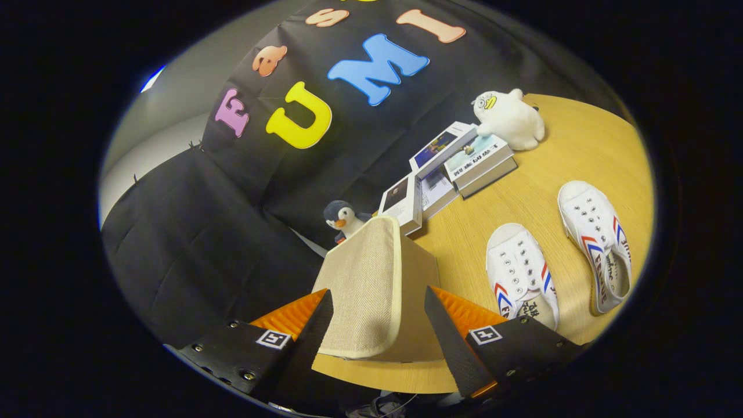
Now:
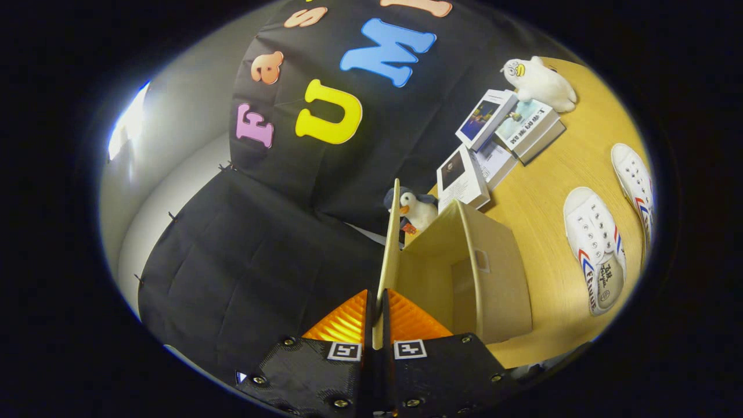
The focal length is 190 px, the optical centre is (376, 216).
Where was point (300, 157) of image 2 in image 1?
[262, 152]
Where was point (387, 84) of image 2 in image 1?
[363, 100]
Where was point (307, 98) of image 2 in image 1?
[287, 98]
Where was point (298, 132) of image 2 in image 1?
[268, 129]
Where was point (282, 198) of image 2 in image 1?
[235, 190]
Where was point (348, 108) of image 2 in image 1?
[319, 117]
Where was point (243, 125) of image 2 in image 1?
[224, 109]
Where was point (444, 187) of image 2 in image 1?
[384, 209]
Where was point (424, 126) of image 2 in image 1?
[384, 147]
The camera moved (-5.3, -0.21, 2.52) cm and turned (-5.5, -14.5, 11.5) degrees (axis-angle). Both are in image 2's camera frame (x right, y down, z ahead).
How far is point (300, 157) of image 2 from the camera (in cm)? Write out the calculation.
In image 1: (262, 152)
Lens distortion: too large to triangulate
Depth by eye ≈ 91.7 cm
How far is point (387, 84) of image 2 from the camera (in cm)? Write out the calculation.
In image 1: (363, 100)
Lens distortion: too large to triangulate
Depth by eye ≈ 58.7 cm
